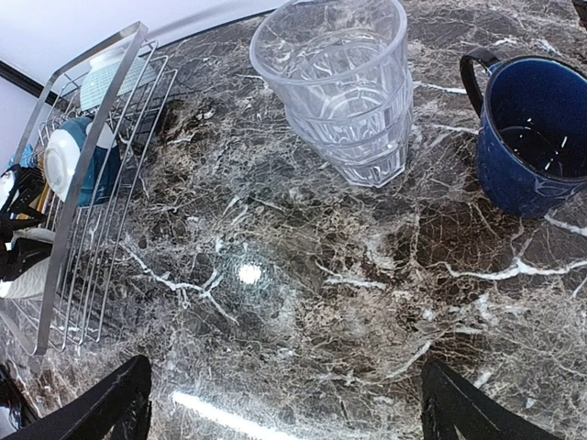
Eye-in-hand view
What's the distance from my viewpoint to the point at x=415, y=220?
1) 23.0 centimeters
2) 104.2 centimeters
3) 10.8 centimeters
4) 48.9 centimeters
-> 1
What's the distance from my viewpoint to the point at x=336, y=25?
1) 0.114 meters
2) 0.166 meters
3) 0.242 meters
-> 2
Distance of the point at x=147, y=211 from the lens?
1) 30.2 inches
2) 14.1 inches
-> 2
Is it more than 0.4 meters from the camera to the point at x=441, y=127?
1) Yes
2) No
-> 2
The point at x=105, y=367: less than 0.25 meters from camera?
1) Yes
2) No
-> 2
